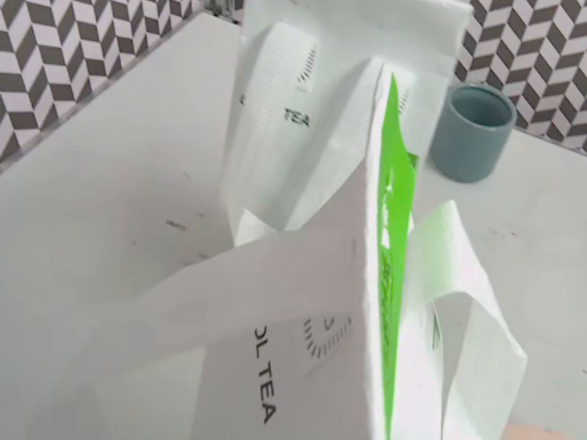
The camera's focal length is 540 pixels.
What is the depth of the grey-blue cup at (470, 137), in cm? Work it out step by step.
Physical size ~ 10.2 cm
Endpoints: (456, 180), (489, 86)
Size in the image = sqrt((489 - 456)**2 + (180 - 86)**2) = 100 px
Distance from the camera = focal length * physical size / size in the image = 540 * 10.2 / 100 = 55.1 cm
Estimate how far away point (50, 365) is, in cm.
37.4
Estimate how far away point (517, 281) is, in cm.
49.3
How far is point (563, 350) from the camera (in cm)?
45.2
